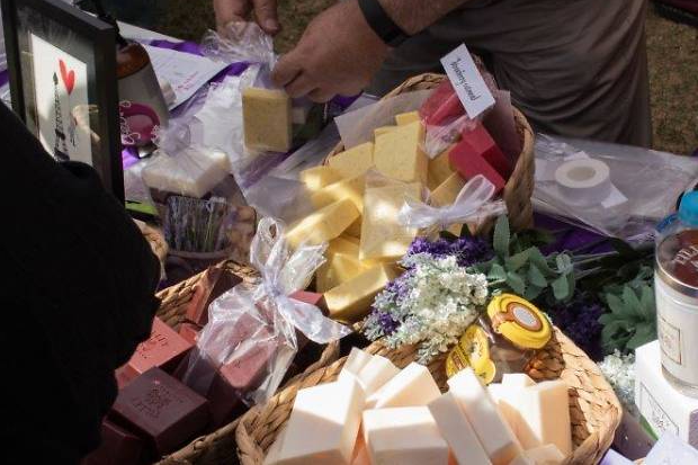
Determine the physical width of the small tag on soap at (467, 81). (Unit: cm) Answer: approx. 3.1 centimeters
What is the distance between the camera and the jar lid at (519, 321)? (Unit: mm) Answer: approx. 1268 millimeters
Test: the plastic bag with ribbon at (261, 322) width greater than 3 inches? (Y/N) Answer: Y
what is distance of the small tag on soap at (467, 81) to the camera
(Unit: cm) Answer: approx. 146.6 centimeters
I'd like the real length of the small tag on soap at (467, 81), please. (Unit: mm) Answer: approx. 73 millimeters
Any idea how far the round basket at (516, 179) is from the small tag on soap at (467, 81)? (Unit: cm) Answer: approx. 12.5 centimeters
